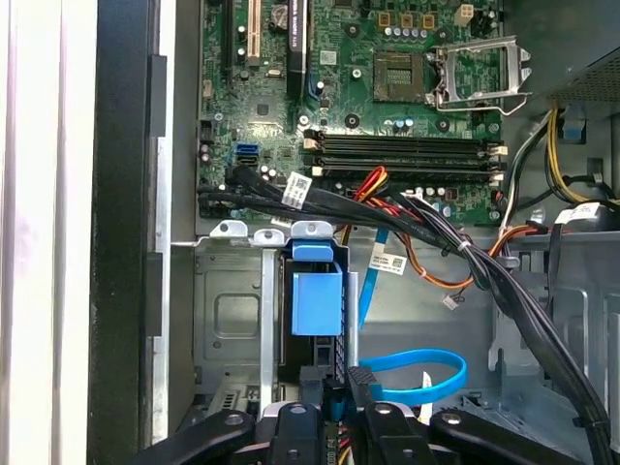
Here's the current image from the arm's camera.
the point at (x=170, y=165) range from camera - 6 in
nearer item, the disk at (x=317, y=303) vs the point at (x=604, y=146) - the disk at (x=317, y=303)
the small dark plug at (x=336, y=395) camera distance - 6 in
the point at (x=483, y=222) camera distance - 12 in
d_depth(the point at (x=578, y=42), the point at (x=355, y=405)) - 5 in
